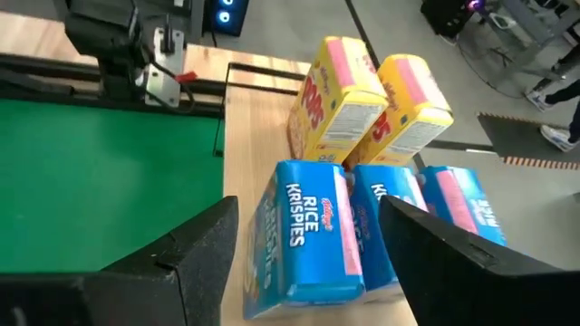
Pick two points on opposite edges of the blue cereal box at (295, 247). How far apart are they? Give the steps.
Physical size ≈ 7.5 cm
Edge pixels: (284, 161), (304, 306)
Apparent size = √((304 - 284)² + (306 - 161)²) = 146 px
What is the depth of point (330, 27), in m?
2.30
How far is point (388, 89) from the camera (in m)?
0.27
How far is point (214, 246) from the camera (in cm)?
8.0
